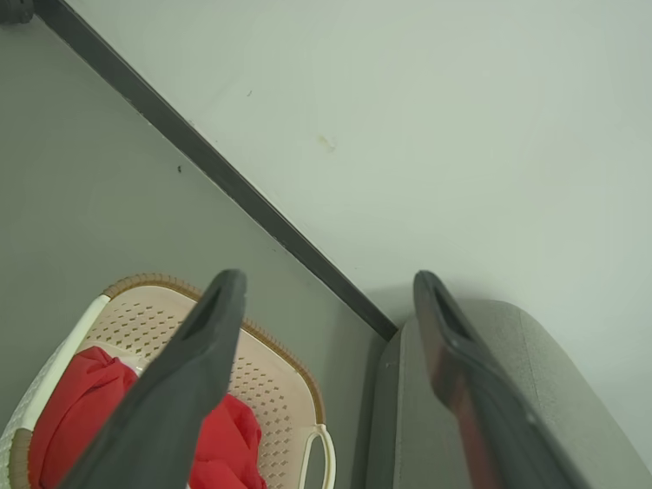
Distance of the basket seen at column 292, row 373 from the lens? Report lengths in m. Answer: The camera is 0.465 m from the basket seen at column 292, row 373.
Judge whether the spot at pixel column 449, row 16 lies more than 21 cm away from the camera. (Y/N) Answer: Y
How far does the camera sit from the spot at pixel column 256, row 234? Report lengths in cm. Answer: It's roughly 75.8 cm from the lens.
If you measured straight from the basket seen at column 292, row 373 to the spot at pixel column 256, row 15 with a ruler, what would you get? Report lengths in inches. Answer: Approximately 17.5 in.
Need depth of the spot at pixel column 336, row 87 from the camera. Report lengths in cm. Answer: 58.2 cm or so.
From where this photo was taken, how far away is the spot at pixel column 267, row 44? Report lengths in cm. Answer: About 56.2 cm.
